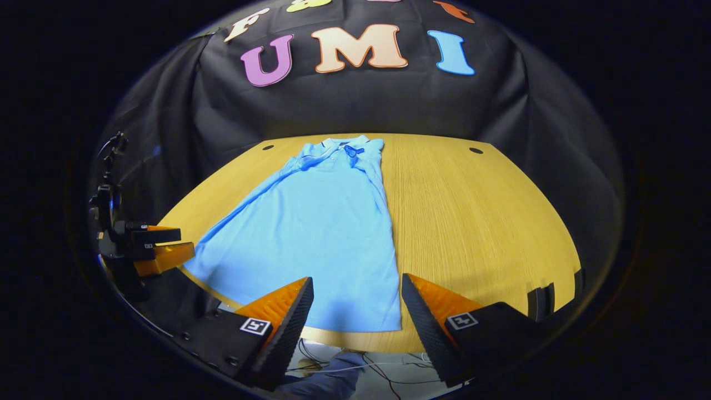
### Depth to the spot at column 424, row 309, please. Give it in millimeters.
86 mm.

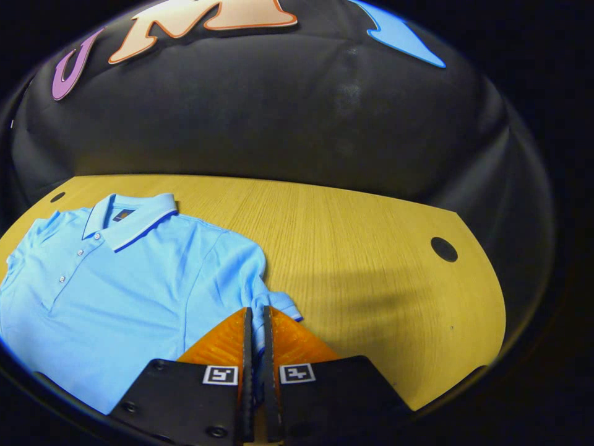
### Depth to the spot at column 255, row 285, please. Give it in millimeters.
157 mm.

